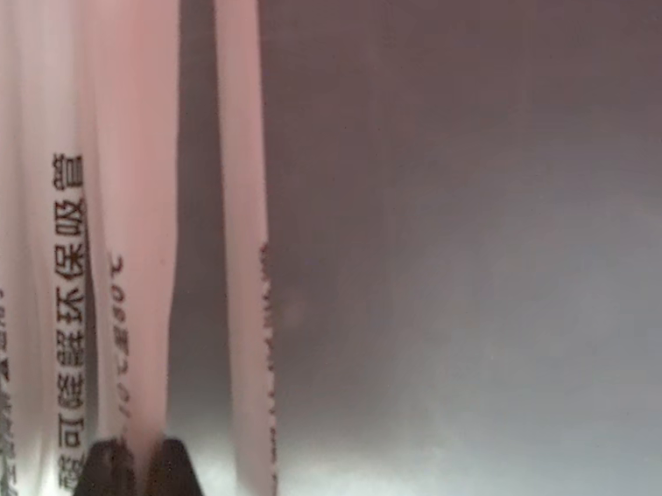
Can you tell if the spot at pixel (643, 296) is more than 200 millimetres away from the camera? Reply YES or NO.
NO.
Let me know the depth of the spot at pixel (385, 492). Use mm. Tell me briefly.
Estimated at 126 millimetres.
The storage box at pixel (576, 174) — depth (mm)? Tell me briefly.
113 millimetres from the camera.
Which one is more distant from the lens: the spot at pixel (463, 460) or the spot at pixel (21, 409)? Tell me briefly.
Looks like the spot at pixel (463, 460).
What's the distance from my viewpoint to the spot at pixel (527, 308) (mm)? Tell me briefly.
The spot at pixel (527, 308) sits about 119 millimetres away.
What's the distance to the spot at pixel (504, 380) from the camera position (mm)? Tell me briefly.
Around 122 millimetres.
